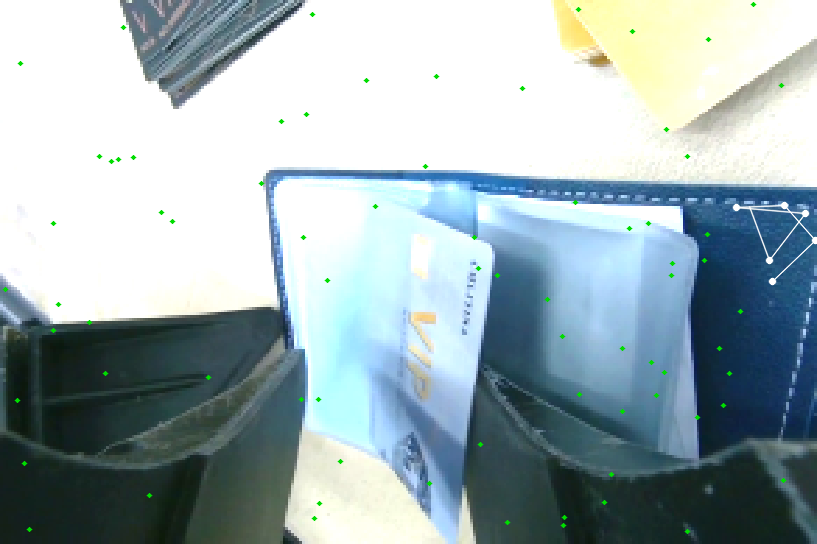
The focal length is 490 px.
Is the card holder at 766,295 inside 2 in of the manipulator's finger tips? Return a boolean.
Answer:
False
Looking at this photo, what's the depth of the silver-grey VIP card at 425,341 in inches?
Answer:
5.1
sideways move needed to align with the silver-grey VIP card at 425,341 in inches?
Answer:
0.5 to the right
